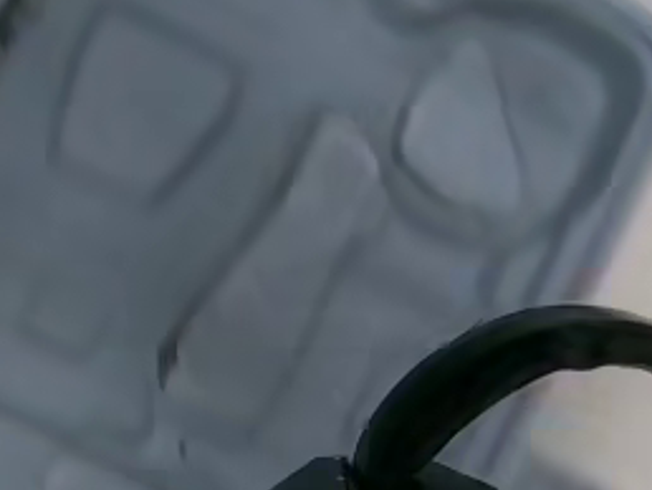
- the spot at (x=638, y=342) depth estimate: 8.7 cm
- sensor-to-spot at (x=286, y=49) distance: 18.0 cm
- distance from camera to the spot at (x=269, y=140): 17.9 cm
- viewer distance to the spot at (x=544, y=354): 8.7 cm
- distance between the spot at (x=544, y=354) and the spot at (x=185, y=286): 9.9 cm
